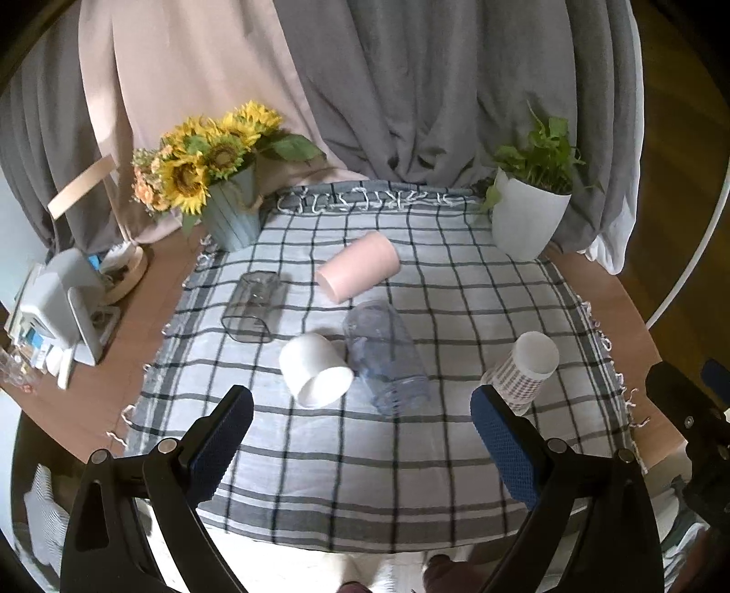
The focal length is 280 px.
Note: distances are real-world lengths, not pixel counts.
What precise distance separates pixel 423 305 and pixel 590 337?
0.289 m

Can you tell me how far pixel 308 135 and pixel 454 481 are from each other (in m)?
0.624

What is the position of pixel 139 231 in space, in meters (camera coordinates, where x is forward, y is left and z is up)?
(0.579, 0.622, 0.221)

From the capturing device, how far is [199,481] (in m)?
0.060

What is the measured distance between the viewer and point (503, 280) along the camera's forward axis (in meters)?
0.429

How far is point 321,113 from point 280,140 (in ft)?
0.435

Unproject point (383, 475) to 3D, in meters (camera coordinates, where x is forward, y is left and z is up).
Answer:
(0.255, -0.023, -0.173)

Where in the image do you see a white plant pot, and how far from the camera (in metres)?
(524,223), 0.401 metres

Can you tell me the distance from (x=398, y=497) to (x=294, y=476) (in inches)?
4.40

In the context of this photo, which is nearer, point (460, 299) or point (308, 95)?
point (460, 299)

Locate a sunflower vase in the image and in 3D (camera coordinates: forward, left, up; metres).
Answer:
(230,218), at (0.451, 0.238, 0.166)

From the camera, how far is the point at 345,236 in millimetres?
519

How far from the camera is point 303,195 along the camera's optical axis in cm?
57.2

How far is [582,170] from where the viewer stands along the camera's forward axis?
36.9cm

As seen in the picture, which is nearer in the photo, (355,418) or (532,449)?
(532,449)

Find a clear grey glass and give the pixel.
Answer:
[252, 305]

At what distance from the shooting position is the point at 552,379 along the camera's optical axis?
30.6 cm

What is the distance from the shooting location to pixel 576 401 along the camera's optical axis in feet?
0.919

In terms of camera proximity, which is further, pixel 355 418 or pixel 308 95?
pixel 308 95

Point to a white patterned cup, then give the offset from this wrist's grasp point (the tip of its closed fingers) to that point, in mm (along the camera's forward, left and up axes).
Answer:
(524, 369), offset (99, -155, -22)

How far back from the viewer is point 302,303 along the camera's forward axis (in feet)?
1.362

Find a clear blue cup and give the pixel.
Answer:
(386, 356)

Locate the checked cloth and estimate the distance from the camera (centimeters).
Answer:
(457, 291), 41.9 centimeters
